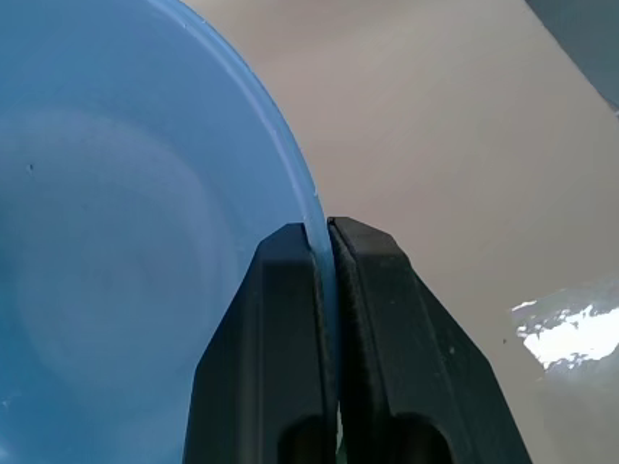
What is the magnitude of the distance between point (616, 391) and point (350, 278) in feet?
0.490

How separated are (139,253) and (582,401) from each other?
0.475 ft

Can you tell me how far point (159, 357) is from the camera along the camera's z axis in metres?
0.134

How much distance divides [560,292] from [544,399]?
3.7 cm

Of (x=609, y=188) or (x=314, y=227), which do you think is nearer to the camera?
(x=314, y=227)

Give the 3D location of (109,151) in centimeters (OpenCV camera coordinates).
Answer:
(-4.5, -1.8, 12.5)

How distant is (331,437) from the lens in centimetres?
6.4

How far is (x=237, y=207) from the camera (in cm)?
11.7

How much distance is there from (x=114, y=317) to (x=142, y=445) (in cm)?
3.0

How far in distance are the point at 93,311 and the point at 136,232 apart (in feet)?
0.082

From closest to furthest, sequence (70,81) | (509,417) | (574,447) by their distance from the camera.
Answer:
(509,417)
(70,81)
(574,447)

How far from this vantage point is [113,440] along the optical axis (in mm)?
136

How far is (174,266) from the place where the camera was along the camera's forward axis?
0.130 meters

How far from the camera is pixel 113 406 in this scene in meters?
0.137

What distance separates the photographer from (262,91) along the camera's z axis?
83 millimetres

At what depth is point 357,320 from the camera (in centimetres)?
7.1

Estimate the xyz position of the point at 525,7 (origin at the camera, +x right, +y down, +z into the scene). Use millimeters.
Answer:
(101, -105, 266)

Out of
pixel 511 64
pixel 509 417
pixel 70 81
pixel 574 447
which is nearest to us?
pixel 509 417

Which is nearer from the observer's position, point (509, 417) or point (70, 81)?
point (509, 417)

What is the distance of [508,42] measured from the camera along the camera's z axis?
259 mm

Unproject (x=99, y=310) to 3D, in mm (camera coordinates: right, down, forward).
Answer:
(-52, 19, 139)

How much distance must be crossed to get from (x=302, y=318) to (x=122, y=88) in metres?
0.070

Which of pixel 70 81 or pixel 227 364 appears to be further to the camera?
pixel 70 81
